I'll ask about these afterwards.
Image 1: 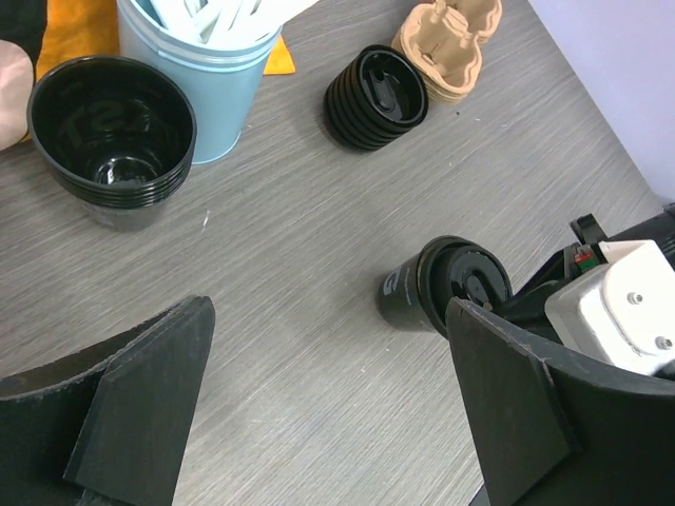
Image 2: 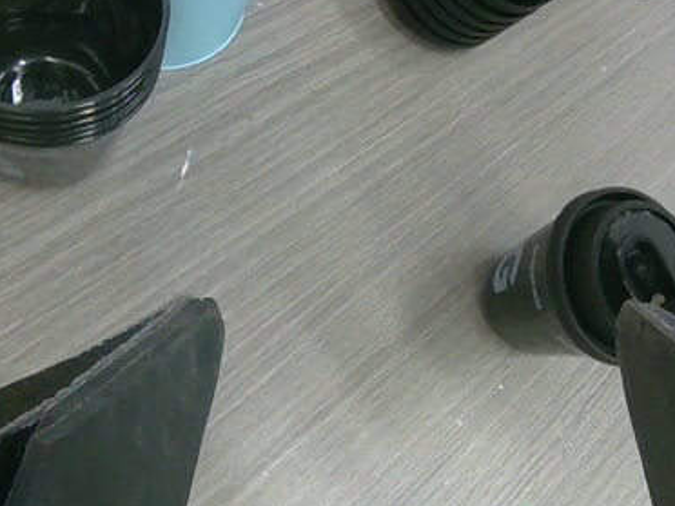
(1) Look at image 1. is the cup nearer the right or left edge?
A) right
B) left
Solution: B) left
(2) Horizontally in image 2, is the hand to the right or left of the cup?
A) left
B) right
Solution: B) right
